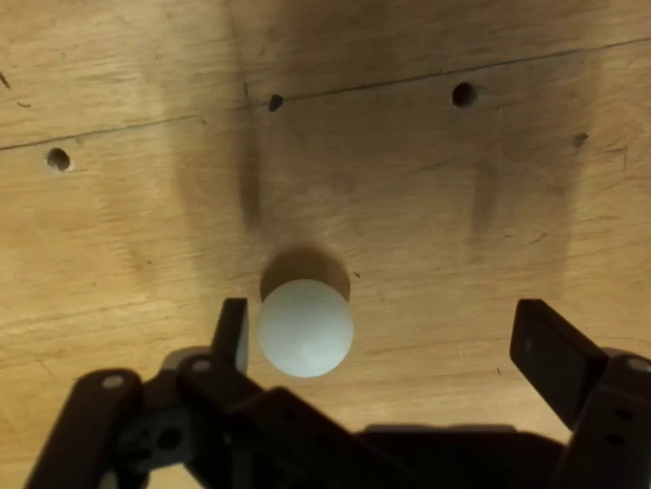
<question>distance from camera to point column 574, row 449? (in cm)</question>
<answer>Point column 574, row 449 sits about 8.3 cm away.</answer>
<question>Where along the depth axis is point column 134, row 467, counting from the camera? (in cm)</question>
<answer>Looks like 10.7 cm.</answer>
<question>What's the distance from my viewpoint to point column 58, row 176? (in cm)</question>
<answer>Looks like 19.6 cm.</answer>
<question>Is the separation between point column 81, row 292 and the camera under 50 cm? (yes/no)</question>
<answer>Yes.</answer>
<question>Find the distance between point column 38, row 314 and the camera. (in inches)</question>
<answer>Maybe 8.8 in.</answer>
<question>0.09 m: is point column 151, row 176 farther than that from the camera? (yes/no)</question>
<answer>Yes.</answer>
